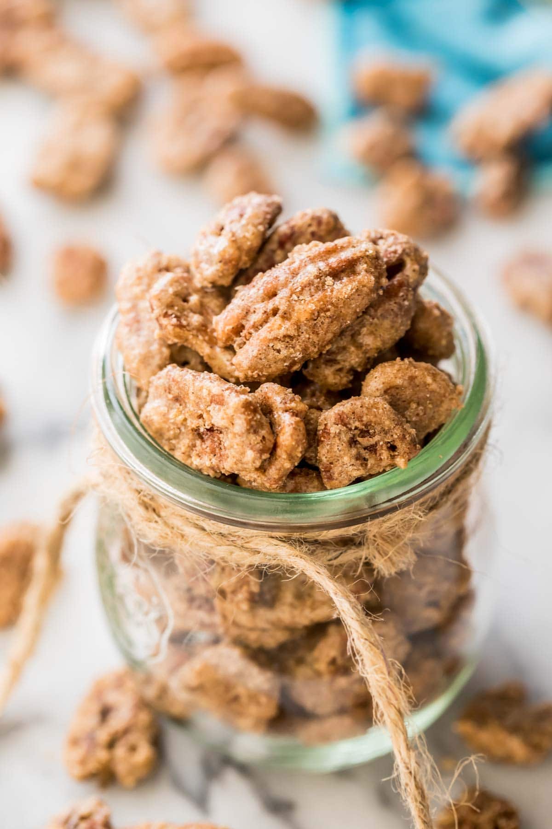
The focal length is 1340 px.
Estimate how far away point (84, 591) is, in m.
0.340
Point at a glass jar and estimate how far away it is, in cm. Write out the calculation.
Pixel: (286, 622)
Endpoints: (125, 656), (485, 506)
Span in pixels = √((485 - 125)² + (656 - 506)²) = 390 px
Real span ≈ 7.9 cm
Depth = focal length × real span / span in pixels = 1340 × 7.9 / 390 = 27.1 cm
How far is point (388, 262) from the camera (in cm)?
24.9
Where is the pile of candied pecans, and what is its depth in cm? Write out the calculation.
Pixel: (288, 349)
Endpoints: (122, 319), (459, 389)
Span in pixels = √((459 - 122)² + (389 - 319)²) = 344 px
Real span ≈ 6.3 cm
Depth = focal length × real span / span in pixels = 1340 × 6.3 / 344 = 24.5 cm
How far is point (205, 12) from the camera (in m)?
0.504
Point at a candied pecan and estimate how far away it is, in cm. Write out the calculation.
Pixel: (299, 305)
Endpoints: (234, 358), (376, 250)
Span in pixels = √((376 - 234)² + (358 - 250)²) = 178 px
Real span ≈ 3.2 cm
Depth = focal length × real span / span in pixels = 1340 × 3.2 / 178 = 24.1 cm
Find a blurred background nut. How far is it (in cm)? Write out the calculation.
Pixel: (78, 274)
Endpoints: (78, 244), (80, 304)
Span in pixels = √((80 - 78)² + (304 - 244)²) = 60 px
Real span ≈ 1.8 cm
Depth = focal length × real span / span in pixels = 1340 × 1.8 / 60 = 40.2 cm
